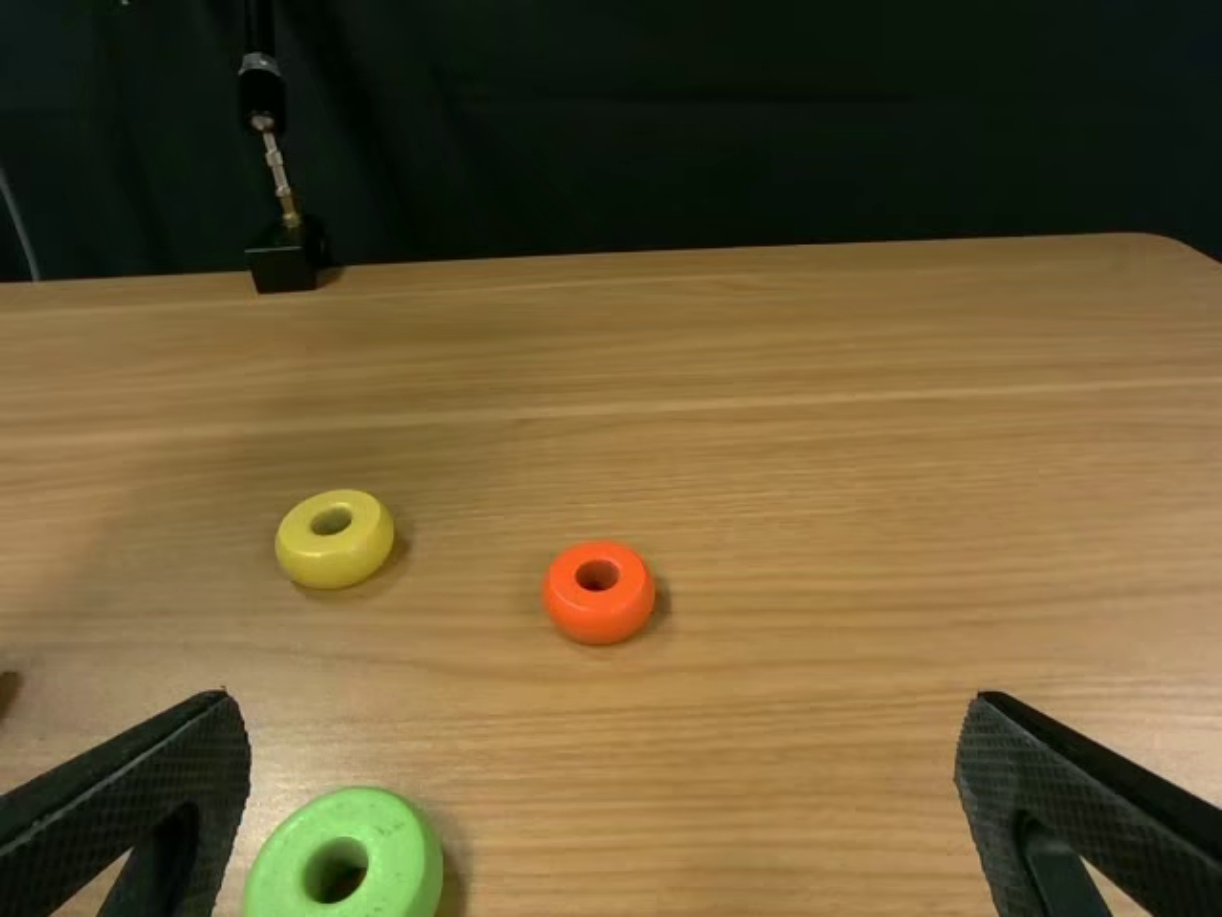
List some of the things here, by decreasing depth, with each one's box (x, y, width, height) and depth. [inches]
- yellow ring: [275, 489, 120, 99]; 12.2 in
- orange ring: [544, 541, 111, 103]; 11.0 in
- green ring: [244, 787, 199, 130]; 8.2 in

